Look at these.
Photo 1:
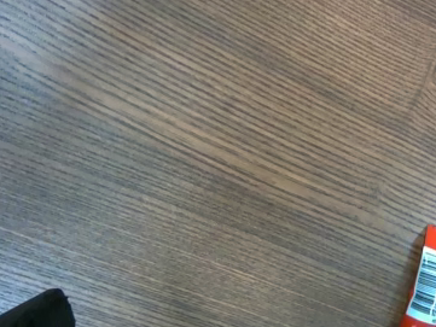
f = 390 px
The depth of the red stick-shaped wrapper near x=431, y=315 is 16.6cm.
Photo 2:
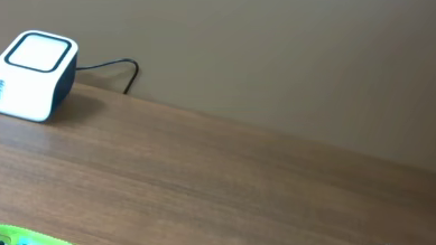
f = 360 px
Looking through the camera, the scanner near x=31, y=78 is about 44.5cm away.
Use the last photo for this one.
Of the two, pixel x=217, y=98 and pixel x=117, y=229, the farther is pixel x=217, y=98.
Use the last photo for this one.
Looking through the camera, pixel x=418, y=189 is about 58.4cm away.
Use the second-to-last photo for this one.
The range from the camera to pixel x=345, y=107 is 16.8cm.
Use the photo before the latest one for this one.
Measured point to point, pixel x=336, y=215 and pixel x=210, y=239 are 5.6cm apart.
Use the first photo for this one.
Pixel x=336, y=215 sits 16.9cm from the camera.
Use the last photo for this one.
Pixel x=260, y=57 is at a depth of 59.0cm.
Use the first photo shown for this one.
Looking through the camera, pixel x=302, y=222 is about 16.9cm away.
